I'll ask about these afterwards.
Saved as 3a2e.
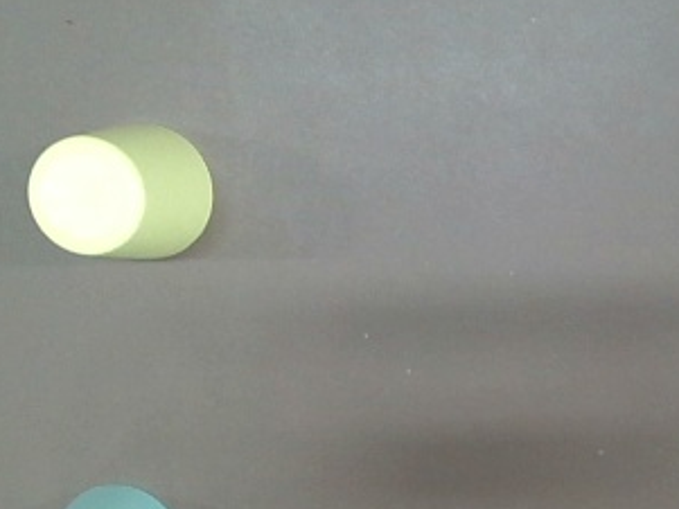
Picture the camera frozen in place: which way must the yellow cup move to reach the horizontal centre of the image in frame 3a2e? right
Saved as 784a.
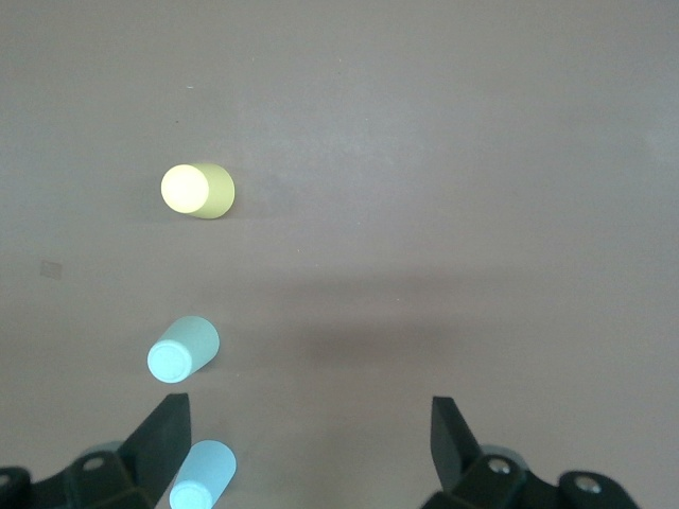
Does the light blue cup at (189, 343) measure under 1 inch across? no
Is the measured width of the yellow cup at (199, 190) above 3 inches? no
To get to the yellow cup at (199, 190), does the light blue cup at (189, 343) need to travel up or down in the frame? up
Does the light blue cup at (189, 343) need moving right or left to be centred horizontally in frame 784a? right
